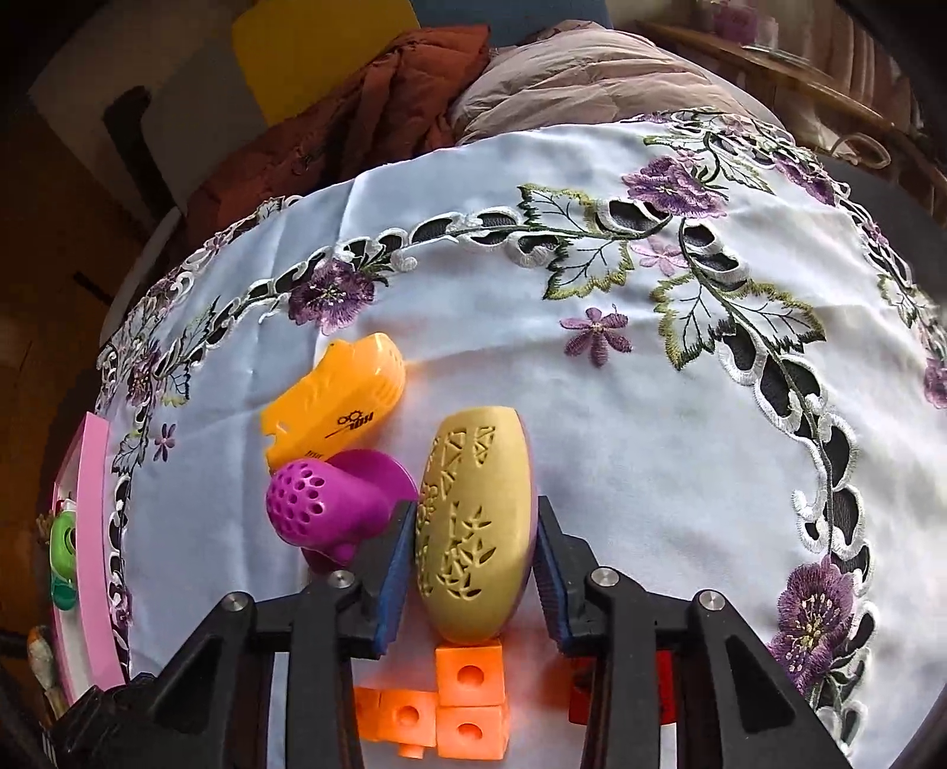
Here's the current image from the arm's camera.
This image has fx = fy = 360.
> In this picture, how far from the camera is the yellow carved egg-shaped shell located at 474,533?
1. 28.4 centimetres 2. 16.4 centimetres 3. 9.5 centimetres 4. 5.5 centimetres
3.
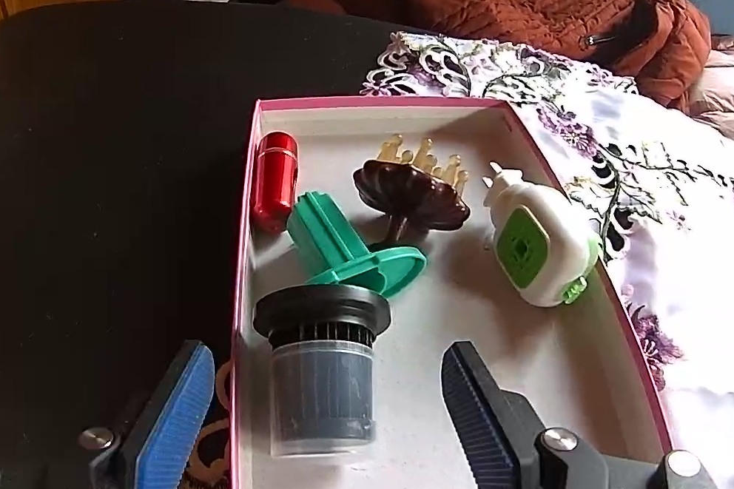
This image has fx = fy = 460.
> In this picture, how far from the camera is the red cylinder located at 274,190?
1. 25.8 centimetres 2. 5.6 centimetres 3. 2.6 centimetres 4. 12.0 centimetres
1.
